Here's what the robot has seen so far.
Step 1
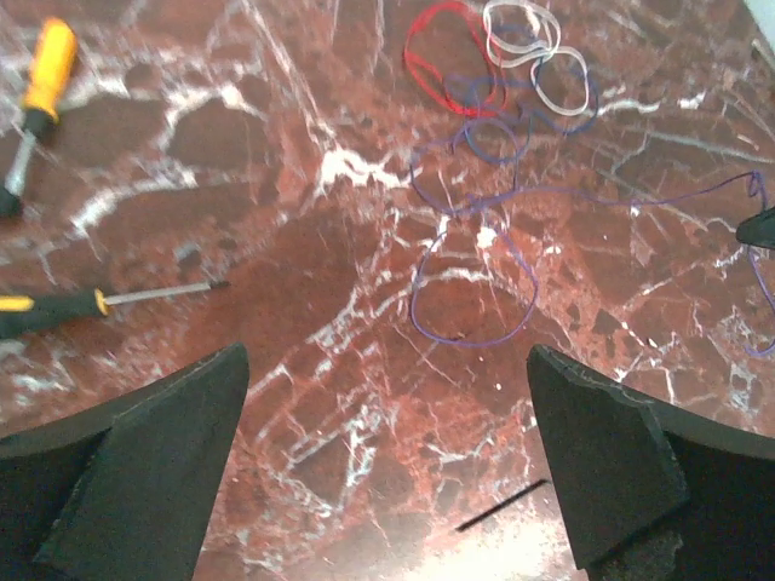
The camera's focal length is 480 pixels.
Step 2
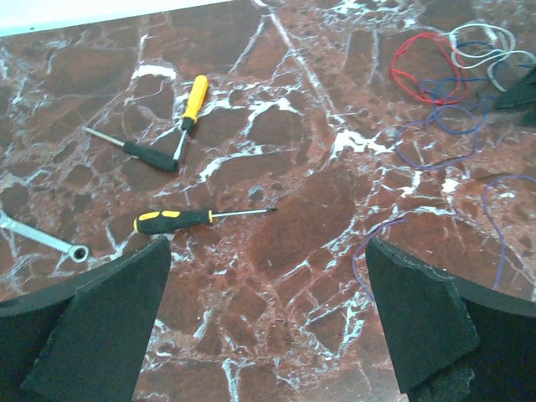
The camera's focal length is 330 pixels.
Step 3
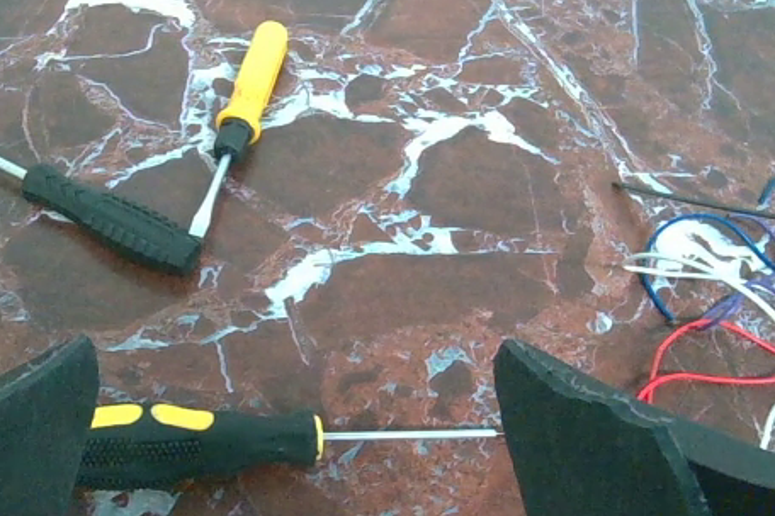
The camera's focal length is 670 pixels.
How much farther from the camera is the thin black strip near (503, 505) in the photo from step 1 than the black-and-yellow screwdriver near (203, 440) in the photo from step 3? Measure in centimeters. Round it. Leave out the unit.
14
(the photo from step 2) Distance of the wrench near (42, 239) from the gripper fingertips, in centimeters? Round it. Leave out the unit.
34
